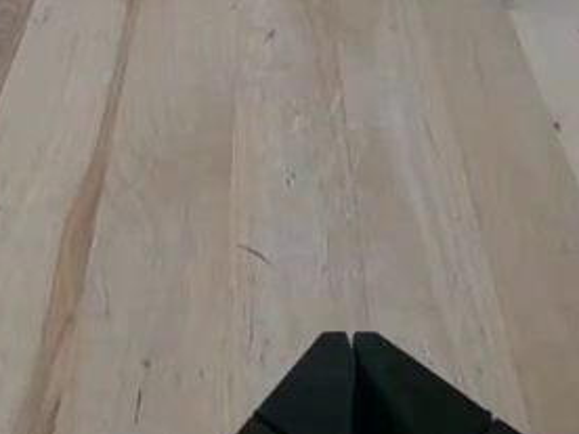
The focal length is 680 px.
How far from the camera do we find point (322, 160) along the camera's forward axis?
0.272m

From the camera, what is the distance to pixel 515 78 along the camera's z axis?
323 millimetres

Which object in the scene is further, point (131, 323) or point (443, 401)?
point (131, 323)

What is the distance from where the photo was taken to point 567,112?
12.22 inches

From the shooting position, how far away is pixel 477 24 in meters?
0.351

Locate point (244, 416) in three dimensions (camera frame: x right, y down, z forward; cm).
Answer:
(-1.3, 5.9, 19.8)

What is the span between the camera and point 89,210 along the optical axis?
24.2cm

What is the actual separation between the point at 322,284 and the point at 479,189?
0.269 ft

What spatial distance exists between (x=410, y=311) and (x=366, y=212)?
0.147 ft

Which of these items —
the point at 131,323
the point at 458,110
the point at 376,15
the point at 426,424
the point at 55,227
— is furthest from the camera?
the point at 376,15

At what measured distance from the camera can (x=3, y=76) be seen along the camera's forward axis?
0.929 feet

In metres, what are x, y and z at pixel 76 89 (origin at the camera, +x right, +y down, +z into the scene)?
(-0.088, -0.053, 0.284)

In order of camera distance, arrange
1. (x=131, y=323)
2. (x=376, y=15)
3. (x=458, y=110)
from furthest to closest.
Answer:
(x=376, y=15), (x=458, y=110), (x=131, y=323)

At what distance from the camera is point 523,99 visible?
314 mm

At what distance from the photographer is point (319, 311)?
22.5 centimetres

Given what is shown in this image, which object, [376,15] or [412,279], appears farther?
[376,15]

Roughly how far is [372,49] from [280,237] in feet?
0.415

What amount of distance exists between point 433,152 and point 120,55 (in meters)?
0.142

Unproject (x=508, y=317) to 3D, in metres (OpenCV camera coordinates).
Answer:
(0.075, 0.034, 0.232)

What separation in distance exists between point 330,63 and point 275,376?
0.161m

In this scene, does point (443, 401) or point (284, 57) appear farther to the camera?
point (284, 57)

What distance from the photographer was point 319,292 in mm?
230
